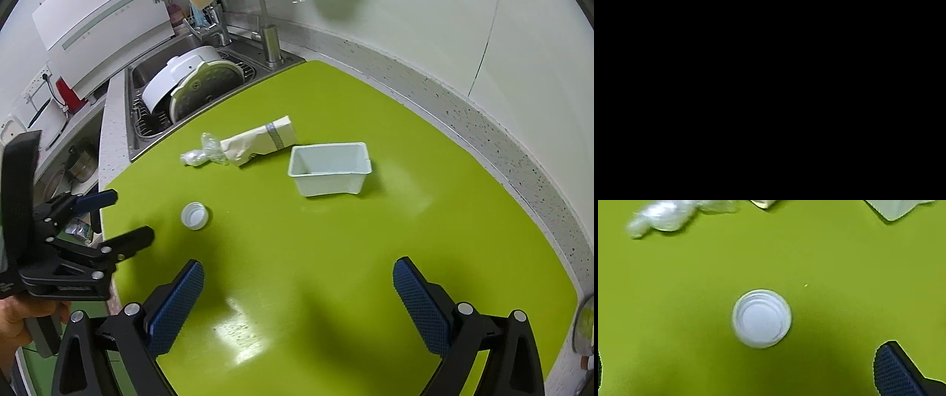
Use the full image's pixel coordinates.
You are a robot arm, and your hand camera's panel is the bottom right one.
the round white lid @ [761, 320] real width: 3.6 centimeters
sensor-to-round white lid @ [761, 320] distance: 19.1 centimeters
